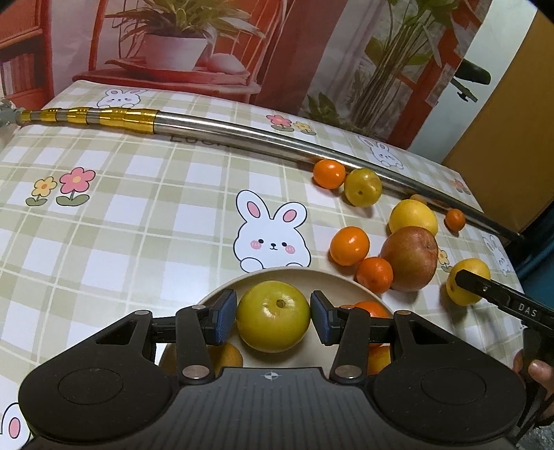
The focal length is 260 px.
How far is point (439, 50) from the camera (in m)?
0.425
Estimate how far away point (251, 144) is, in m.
0.278
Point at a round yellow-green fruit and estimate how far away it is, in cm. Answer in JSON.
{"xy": [273, 320], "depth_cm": 12.7}
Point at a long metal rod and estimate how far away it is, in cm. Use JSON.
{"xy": [242, 133], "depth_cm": 27.1}
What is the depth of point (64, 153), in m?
0.206
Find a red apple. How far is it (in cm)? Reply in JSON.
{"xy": [410, 258], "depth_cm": 20.2}
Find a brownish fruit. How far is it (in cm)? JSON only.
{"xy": [225, 356], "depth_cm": 12.6}
